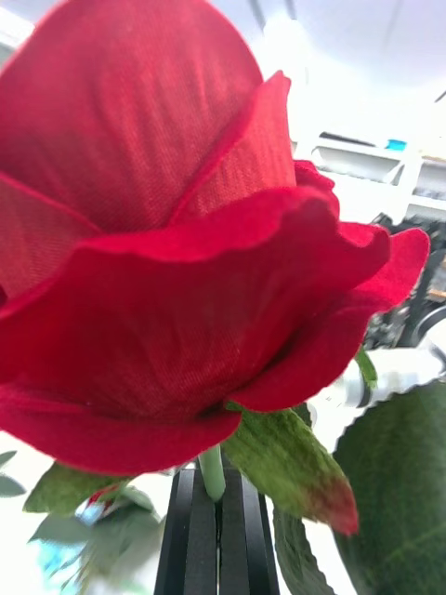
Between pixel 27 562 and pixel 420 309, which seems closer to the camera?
pixel 27 562

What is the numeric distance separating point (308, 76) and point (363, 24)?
1541 millimetres

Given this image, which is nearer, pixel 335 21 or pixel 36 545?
pixel 36 545

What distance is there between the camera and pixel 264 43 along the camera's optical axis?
435.5 cm

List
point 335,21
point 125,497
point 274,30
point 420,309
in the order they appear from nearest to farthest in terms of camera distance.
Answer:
point 125,497
point 420,309
point 335,21
point 274,30

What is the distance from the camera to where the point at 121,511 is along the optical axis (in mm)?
505

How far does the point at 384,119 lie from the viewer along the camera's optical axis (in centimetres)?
527.9

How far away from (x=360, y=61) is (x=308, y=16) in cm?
99.3

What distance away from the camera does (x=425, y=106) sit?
5115mm

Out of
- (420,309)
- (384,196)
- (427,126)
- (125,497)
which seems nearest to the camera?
(125,497)

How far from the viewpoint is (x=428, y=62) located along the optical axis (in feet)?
12.917

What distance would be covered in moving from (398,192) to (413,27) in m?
1.819

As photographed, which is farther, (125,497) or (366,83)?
(366,83)

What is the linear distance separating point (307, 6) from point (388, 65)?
134.4cm

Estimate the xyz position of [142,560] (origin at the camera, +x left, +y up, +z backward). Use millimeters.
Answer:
(98, -329, -450)

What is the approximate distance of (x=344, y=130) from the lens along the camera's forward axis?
5453 millimetres

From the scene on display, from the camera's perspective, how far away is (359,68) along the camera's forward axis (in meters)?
4.421

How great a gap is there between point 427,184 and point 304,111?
2104 mm

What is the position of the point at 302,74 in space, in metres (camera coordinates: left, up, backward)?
(-1.122, 3.073, -4.973)

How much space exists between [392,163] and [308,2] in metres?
2.493

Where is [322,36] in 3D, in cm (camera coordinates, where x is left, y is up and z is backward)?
(-110.7, 283.6, -391.1)

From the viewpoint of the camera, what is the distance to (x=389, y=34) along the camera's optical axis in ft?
11.744

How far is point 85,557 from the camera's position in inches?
17.10
